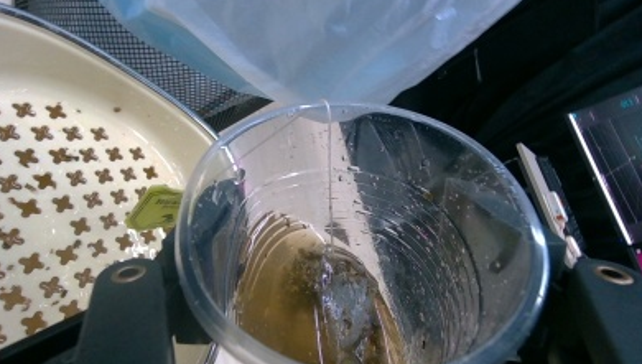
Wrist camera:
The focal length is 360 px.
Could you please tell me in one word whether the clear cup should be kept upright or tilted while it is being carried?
Upright

please estimate depth for the cup located at (359, 186)
Its depth is about 15.1 cm.

Depth order question: does the perforated strainer located at (37, 89) come after pixel (595, 32) going away from the camera? Answer yes or no.
no

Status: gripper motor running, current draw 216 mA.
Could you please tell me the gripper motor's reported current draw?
It is 216 mA.

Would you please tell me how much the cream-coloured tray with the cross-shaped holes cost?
I'm afraid the photo doesn't show how much the tray cost.

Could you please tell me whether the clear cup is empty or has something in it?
The clear cup has some brownish liquid and a tea bag in it.

